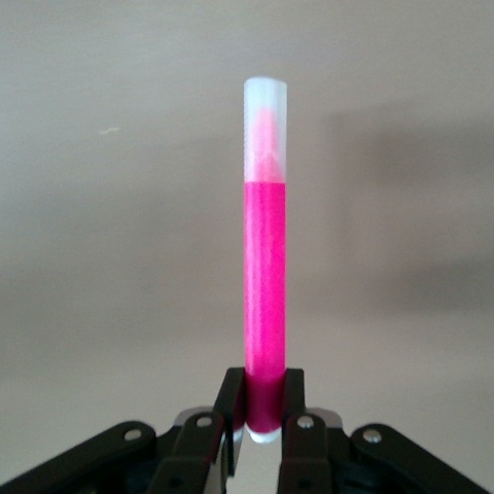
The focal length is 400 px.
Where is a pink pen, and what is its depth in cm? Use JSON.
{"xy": [265, 160], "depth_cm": 13.7}
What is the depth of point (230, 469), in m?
0.13
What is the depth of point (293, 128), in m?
0.24
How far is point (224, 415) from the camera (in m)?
0.12
